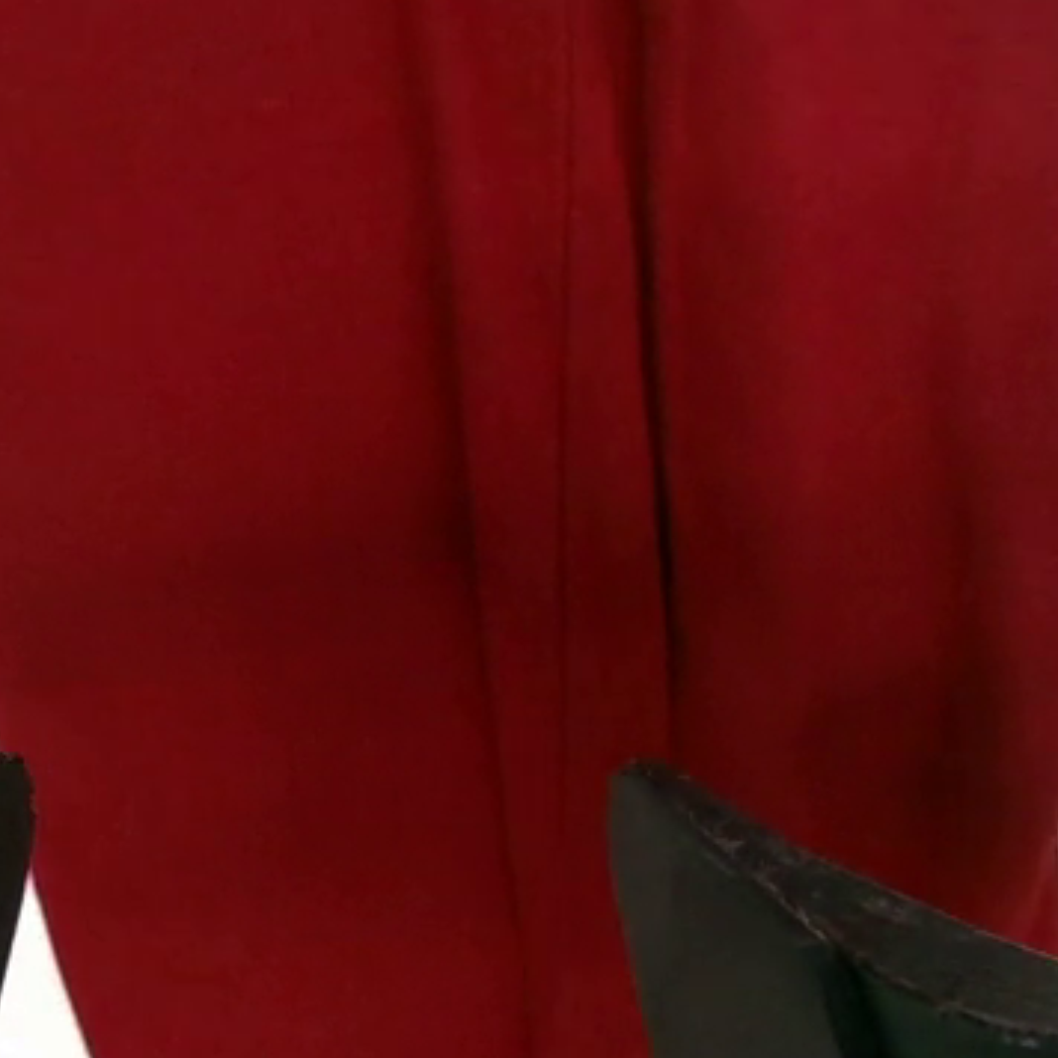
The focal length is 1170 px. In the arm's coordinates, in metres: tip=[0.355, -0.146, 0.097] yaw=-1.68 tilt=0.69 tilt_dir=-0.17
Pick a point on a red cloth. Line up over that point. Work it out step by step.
Red cloth: pixel (361, 292)
Where the gripper would land: (313, 660)
Error right in the image ≈ 0.010 m
Error up in the image ≈ 0.066 m
Image right, in the arm's axes = (cos(yaw), sin(yaw)) = (cos(-1.68), sin(-1.68)) = (-0.109, -0.994)
Image up, in the arm's axes = (-sin(yaw), cos(yaw)) = (0.994, -0.109)
Move = error right × image right + error up × image up = 0.010 × (-0.109, -0.994) + 0.066 × (0.994, -0.109) = (0.065, -0.017) m
Goal = tip + move = (0.355, -0.146) + (0.065, -0.017) = (0.420, -0.163) m
Length of the move = √(0.065² + (-0.017)²) = 0.067 m
Lined up before moving (within 0.02 m)? 0.067 ≥ 0.02, so no
